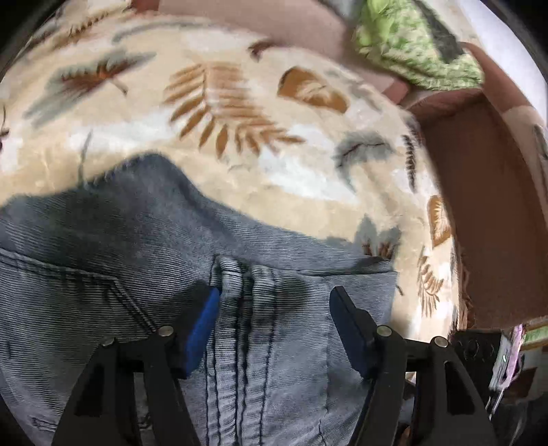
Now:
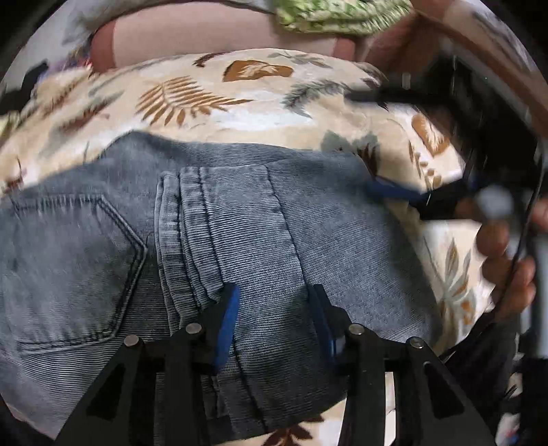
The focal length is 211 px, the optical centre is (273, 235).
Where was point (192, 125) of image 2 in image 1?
[234, 163]
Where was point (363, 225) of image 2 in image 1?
hidden
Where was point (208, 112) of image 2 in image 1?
[257, 148]
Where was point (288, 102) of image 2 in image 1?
[338, 159]
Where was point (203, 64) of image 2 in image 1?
[259, 55]
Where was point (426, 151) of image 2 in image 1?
[429, 241]
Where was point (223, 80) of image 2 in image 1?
[278, 93]
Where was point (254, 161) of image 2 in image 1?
[301, 266]
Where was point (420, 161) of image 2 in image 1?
[422, 256]
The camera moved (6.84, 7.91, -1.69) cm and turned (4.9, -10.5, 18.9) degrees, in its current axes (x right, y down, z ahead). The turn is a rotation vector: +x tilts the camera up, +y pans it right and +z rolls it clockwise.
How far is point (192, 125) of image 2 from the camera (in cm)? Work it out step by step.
Match in image 1: (234, 163)
Lens distortion: too large to triangulate
Depth ≈ 18.8 cm
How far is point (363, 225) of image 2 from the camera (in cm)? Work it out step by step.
Match in image 1: hidden, so can't triangulate
Depth ≈ 14.9 cm
